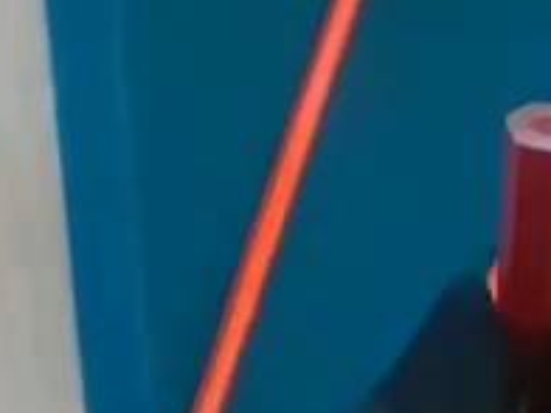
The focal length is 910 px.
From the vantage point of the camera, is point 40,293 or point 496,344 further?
point 40,293

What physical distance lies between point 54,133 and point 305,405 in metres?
0.101

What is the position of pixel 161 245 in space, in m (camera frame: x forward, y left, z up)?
(0.256, 0.030, -0.010)

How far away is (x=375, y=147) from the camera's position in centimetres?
25.9

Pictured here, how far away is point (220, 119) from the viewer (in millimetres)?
255

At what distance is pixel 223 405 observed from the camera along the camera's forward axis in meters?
0.259

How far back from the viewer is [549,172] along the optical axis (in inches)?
3.11

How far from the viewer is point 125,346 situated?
0.256 meters

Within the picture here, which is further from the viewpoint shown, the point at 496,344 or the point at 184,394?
the point at 184,394

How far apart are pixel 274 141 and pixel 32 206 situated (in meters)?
0.066

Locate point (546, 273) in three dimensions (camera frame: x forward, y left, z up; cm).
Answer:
(8.6, -2.6, -0.6)

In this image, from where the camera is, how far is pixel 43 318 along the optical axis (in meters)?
0.256

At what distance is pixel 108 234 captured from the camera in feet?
0.829

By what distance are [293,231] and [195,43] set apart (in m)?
0.058

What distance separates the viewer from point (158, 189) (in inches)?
10.02

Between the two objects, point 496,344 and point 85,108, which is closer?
point 496,344

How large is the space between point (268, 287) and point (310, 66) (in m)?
0.063

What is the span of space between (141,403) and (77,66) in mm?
92

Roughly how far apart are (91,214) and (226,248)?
1.44 inches

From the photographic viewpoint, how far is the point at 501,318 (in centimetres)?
9.0

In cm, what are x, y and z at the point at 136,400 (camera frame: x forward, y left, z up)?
(25.8, 3.6, -5.2)
